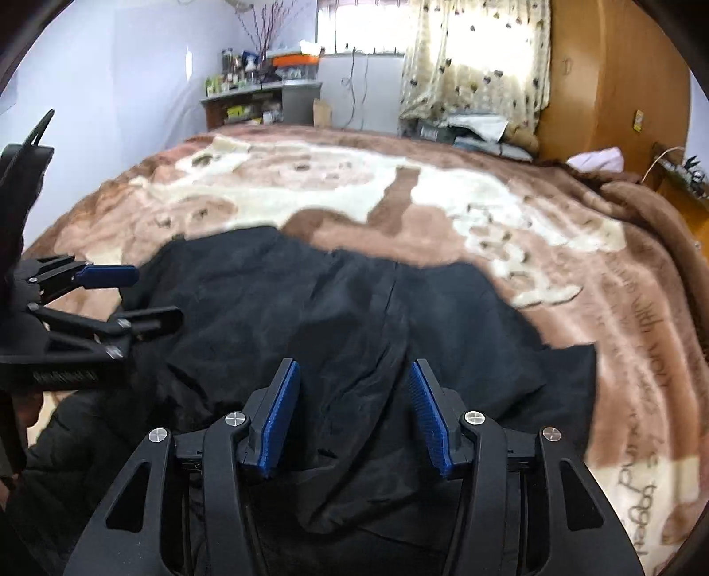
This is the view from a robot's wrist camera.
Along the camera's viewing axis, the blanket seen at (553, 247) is 41 centimetres out.
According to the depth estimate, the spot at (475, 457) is 6 centimetres from the camera.
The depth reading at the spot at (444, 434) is 7 centimetres.
